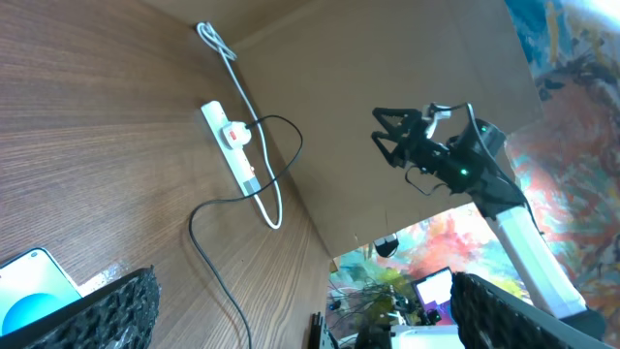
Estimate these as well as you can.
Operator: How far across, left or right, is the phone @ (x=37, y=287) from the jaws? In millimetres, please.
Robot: Probably 195mm to the left.
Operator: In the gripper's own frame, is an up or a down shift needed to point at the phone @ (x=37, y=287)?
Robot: Go down.
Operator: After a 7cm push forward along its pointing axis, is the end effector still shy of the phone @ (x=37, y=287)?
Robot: Yes.
